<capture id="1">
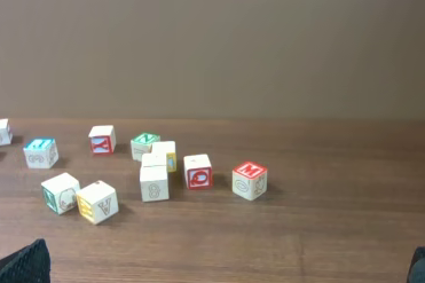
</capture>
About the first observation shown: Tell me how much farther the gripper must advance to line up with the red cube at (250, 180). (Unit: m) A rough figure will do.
Approximately 0.28 meters.

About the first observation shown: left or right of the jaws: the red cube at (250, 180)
The answer is right.

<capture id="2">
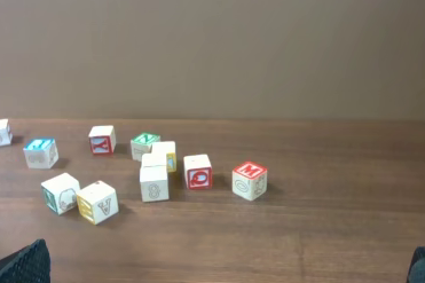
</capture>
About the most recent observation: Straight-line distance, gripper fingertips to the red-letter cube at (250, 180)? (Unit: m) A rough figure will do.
Roughly 0.32 meters.

